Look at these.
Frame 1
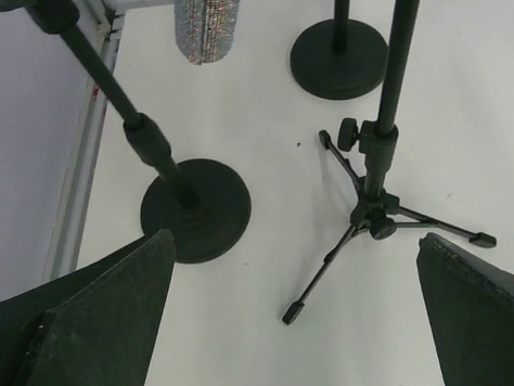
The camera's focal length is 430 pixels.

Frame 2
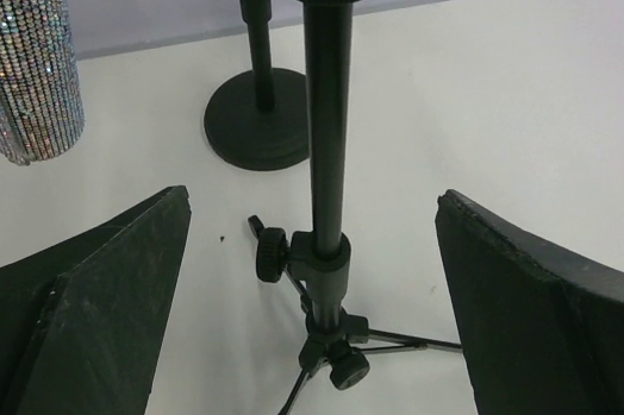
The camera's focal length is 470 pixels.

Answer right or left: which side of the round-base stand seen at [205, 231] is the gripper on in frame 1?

right

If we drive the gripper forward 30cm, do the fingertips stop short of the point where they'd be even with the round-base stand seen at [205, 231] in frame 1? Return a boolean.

false

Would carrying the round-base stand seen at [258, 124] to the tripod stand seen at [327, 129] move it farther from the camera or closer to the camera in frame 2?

closer

